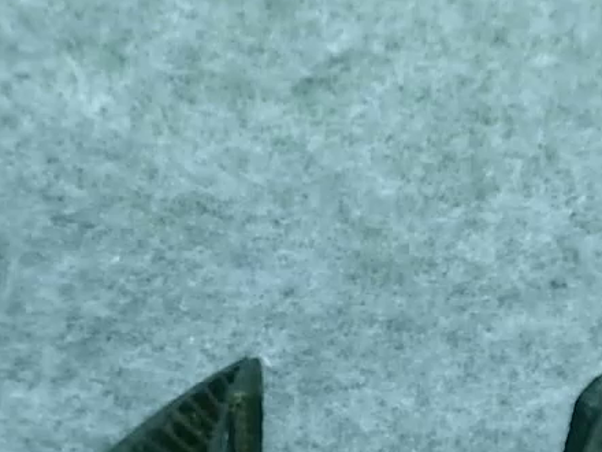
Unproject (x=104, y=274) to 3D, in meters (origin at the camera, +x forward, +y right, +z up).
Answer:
(0.123, -0.039, -0.010)

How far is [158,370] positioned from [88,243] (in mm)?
29

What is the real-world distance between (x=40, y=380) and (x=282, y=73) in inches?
3.07

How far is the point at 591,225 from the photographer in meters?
0.14

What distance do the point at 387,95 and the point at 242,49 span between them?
3.1 centimetres

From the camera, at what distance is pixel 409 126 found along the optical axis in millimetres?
131

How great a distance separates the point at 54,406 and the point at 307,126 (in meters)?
0.07

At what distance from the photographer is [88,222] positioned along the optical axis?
0.12 metres

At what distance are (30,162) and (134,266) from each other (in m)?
0.03

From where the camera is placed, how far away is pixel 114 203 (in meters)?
0.12

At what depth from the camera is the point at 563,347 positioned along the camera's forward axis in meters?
0.13

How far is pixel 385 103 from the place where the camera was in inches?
5.15

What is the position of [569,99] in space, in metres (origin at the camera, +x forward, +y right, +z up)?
(0.136, 0.059, 0.027)

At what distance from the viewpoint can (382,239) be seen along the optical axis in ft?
0.43

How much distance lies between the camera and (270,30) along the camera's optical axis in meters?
0.13

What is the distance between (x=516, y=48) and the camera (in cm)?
13.5

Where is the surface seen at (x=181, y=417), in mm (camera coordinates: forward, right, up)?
(99, -19, -31)

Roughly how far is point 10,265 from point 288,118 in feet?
0.20
